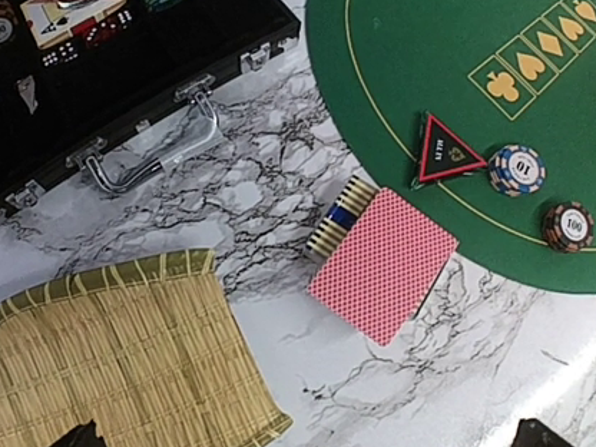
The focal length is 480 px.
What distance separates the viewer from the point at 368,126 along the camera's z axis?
0.374m

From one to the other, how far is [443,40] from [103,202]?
0.322 metres

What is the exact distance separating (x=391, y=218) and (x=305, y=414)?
0.145m

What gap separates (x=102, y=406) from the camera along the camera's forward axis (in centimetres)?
29.7

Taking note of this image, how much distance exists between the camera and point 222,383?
293mm

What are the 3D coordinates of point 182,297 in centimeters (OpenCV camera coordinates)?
(-7.4, 4.8, 30.5)

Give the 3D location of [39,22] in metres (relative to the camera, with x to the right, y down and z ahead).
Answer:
(-0.229, -0.175, 0.358)

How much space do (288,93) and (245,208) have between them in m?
0.103

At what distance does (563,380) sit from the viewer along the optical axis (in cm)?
32.5

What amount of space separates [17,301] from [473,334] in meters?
0.322

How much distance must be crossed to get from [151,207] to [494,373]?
28.2cm

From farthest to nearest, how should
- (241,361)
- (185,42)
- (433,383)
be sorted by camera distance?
(185,42) → (433,383) → (241,361)

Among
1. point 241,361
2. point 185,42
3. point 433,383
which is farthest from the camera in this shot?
point 185,42

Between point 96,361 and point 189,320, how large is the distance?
0.075 metres

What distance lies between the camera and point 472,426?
313 mm

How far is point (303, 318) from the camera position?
0.331 m

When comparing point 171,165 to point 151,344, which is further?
point 171,165

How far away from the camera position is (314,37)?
1.300 ft

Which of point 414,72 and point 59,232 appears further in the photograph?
point 414,72

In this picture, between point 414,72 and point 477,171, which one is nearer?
point 477,171

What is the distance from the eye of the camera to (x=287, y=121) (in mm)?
373

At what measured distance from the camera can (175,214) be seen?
346mm

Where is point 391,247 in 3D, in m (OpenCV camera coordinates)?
(0.061, 0.016, 0.312)
